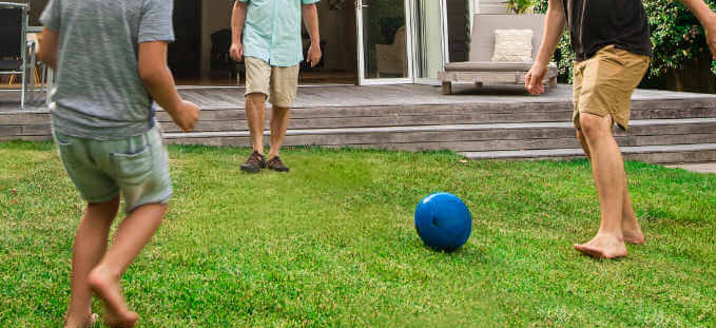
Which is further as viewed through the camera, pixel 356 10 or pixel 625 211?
pixel 356 10

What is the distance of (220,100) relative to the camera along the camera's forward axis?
6.93 meters

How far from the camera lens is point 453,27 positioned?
9.71 metres

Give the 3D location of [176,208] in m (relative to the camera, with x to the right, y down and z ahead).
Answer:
(-0.86, 0.21, 3.32)

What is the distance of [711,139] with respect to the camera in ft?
21.1

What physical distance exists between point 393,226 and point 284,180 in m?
1.12

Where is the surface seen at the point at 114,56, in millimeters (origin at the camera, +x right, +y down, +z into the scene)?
(-578, -254, 1625)

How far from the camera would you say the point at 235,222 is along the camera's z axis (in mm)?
3110

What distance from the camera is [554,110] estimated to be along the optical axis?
21.9 feet

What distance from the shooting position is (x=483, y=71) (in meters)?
7.96

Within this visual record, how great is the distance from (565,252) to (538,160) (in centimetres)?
268

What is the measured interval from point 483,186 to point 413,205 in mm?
748

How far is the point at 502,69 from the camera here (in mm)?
7960

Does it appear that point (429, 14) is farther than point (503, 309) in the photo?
Yes

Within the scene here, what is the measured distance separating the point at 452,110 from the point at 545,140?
810 millimetres

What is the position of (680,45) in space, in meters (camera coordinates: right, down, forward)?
(4.23, -1.60, 9.86)

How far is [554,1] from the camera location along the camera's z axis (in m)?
3.15

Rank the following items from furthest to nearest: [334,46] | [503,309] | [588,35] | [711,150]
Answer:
[334,46] > [711,150] > [588,35] > [503,309]

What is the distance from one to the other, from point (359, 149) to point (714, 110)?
3.52 meters

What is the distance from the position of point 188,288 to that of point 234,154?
2.90 metres

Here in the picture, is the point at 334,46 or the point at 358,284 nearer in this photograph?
the point at 358,284

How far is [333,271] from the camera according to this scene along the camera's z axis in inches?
95.5

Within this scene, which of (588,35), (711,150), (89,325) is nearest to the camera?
(89,325)
